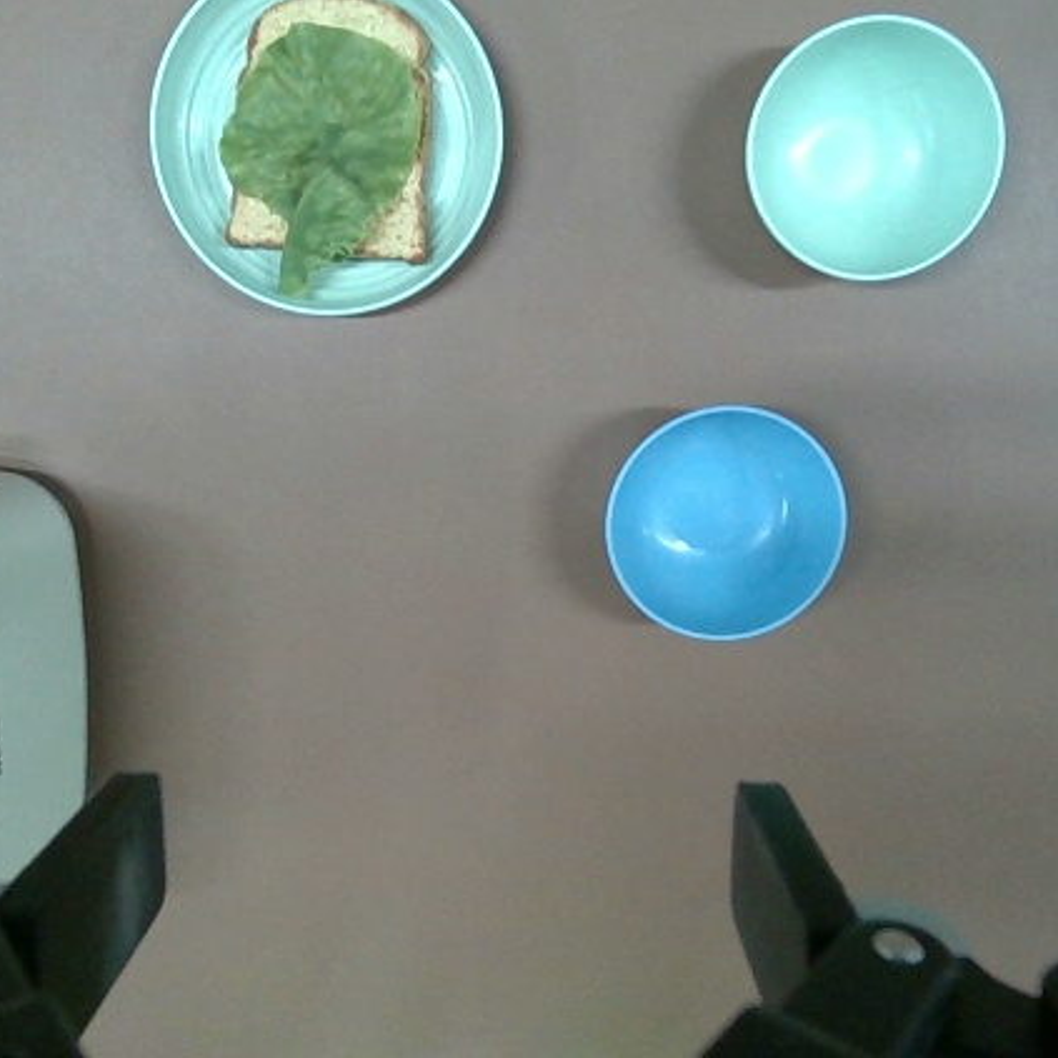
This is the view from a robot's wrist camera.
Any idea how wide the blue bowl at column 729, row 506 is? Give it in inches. 5.3 in
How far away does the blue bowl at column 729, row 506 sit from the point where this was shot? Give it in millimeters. 584 mm
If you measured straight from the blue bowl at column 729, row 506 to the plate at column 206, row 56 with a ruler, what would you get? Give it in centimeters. 40.1 cm
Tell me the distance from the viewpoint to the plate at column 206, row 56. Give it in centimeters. 54.9 cm
